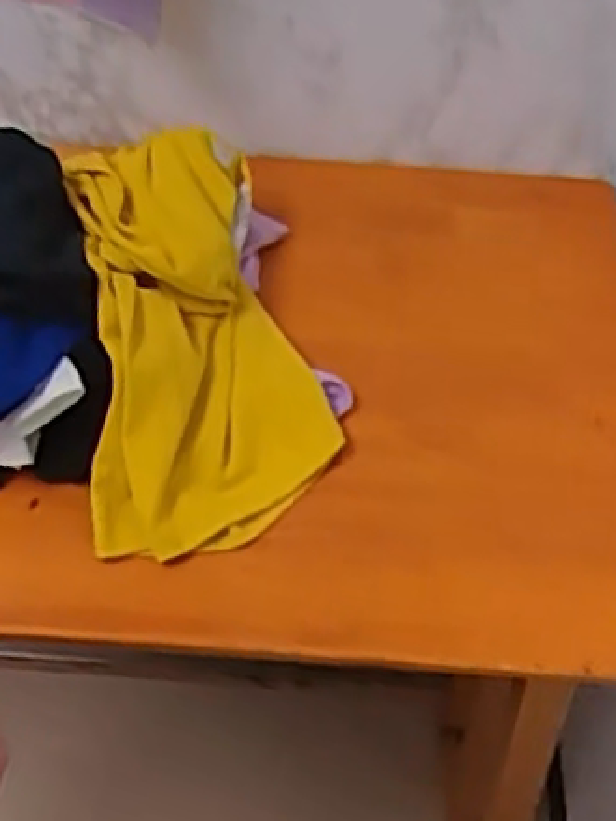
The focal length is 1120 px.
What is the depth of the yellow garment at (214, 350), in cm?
92.7
